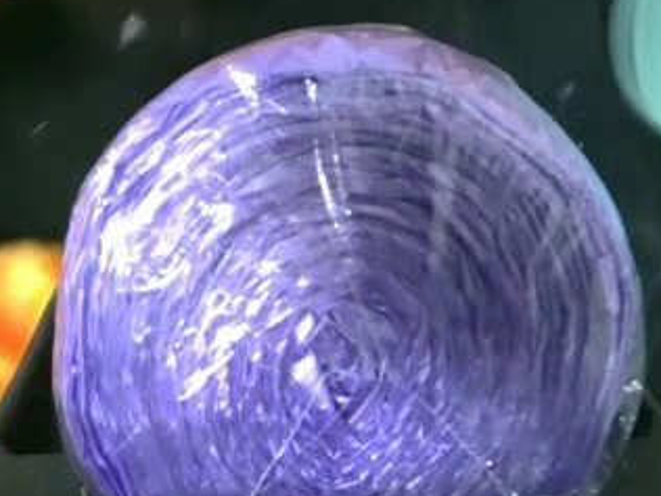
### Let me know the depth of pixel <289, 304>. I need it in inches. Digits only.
2.8

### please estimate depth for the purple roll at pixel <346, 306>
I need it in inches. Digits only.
2.8

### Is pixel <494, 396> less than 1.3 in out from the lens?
No.

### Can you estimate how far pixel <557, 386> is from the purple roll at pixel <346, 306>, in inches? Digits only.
0.9

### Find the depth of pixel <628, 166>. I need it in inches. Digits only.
8.6

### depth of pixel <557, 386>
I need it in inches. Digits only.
2.9

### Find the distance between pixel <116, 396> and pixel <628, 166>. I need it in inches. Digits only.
7.5

